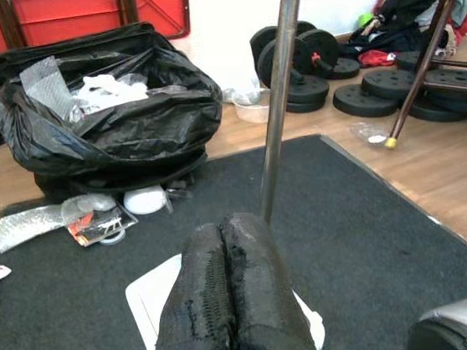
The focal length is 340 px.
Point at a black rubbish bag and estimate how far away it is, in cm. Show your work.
Position in the image: (139, 144)
Endpoints: (2, 135), (218, 88)
Size in pixels = sqrt((218 - 2)^2 + (135 - 88)^2) = 221 px
Actual size: about 48.6 cm
Depth = focal length * actual size / size in pixels = 340 * 48.6 / 221 = 74.8 cm
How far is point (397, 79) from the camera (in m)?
1.196
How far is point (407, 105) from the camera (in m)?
0.979
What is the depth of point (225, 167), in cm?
93.7
